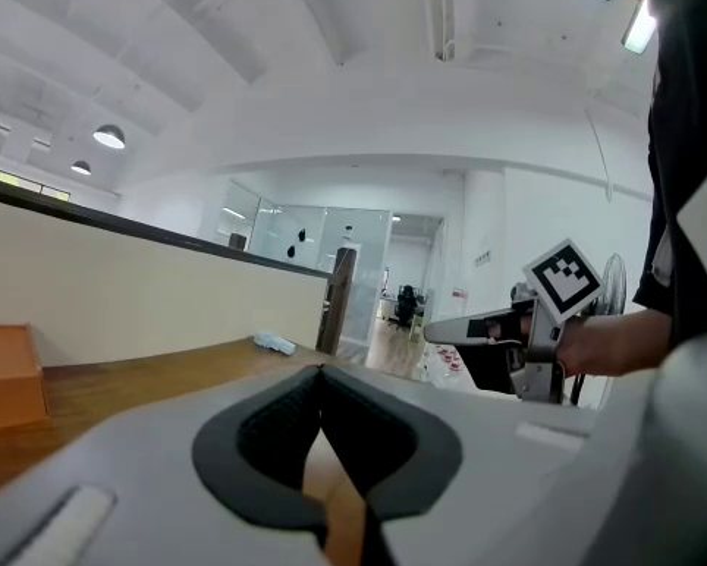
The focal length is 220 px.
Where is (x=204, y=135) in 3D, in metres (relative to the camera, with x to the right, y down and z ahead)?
(-2.357, -2.376, 2.610)

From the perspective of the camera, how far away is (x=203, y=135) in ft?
8.59

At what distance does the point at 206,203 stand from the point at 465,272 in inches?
153.78

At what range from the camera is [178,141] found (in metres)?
2.79

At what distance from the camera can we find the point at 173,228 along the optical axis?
2.88m

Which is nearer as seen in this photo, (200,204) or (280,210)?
(200,204)

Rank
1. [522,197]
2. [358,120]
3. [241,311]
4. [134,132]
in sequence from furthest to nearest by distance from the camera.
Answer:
[134,132] → [358,120] → [522,197] → [241,311]

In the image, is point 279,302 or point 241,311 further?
point 279,302

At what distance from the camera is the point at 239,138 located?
7.810ft

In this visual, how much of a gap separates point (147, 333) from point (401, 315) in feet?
13.97

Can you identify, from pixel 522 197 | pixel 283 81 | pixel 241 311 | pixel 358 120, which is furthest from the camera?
pixel 283 81

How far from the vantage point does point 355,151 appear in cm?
191.3

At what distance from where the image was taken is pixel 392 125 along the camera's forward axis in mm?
1824

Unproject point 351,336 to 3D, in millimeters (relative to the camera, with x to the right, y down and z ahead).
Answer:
(-29, 927, 3826)

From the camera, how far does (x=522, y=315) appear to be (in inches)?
7.67

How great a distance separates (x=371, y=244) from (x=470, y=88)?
105.40 inches

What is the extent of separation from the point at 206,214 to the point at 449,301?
3849 mm

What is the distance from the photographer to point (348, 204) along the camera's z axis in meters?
3.83

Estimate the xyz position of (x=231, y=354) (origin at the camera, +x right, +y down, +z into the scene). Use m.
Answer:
(-0.323, 0.200, 0.534)

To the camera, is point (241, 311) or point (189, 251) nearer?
point (189, 251)

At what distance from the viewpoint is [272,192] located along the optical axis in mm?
4157

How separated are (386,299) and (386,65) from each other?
3770mm

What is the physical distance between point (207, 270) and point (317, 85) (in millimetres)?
2872
